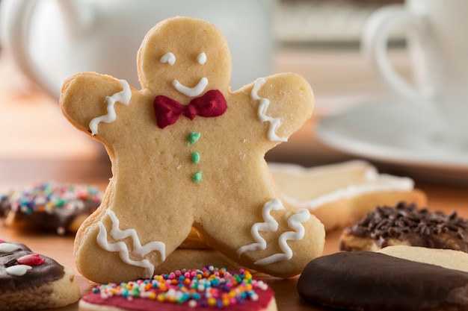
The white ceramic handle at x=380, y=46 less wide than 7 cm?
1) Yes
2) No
1)
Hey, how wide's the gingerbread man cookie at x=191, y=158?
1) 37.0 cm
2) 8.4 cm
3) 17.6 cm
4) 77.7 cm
2)
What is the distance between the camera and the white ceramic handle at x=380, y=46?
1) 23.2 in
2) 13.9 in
1)
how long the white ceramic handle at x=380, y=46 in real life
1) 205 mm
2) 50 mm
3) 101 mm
2)
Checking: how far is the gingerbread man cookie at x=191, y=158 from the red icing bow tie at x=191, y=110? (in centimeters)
1.6 cm.
